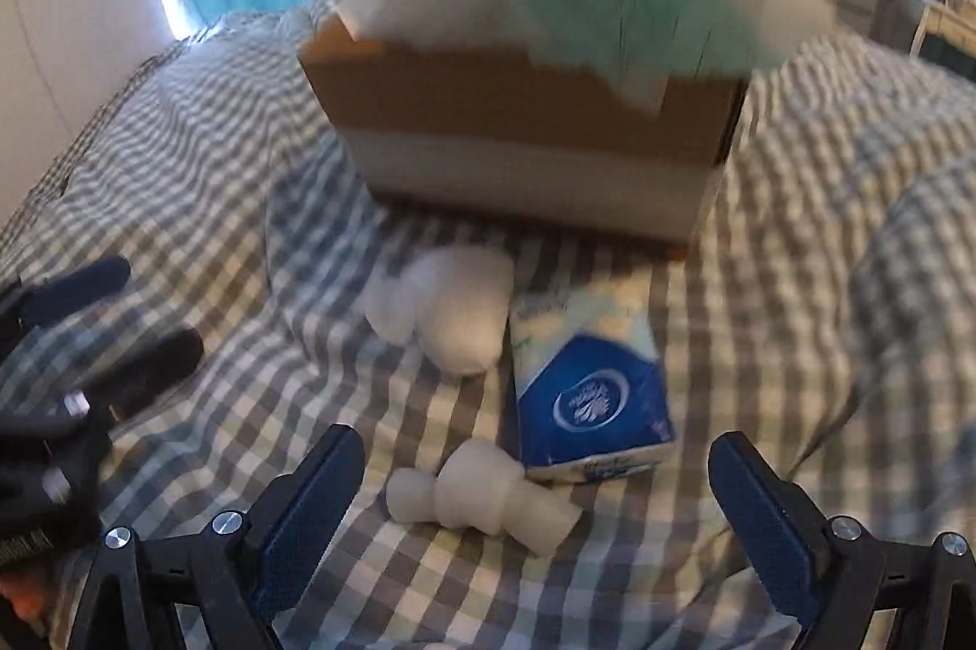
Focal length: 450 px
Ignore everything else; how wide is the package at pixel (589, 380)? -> about 5.1 centimeters
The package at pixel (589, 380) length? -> about 7.4 centimeters
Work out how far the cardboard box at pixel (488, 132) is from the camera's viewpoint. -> about 16.5 centimeters
